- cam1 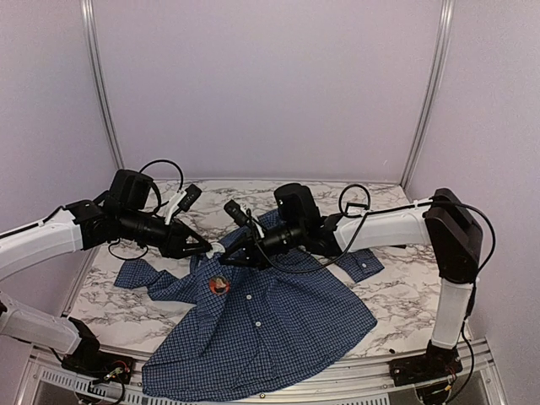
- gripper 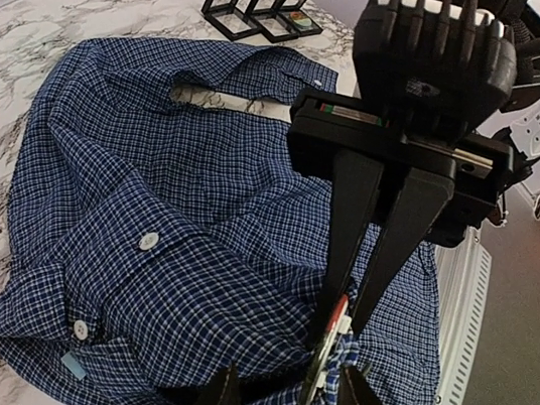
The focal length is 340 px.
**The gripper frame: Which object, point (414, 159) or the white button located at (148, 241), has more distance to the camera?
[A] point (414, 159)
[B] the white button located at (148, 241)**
[B] the white button located at (148, 241)

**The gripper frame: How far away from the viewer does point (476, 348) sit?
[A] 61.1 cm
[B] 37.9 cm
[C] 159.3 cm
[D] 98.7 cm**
[B] 37.9 cm

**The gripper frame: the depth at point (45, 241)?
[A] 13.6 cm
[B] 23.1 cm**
[B] 23.1 cm

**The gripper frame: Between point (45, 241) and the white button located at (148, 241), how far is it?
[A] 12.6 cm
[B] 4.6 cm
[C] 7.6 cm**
[A] 12.6 cm

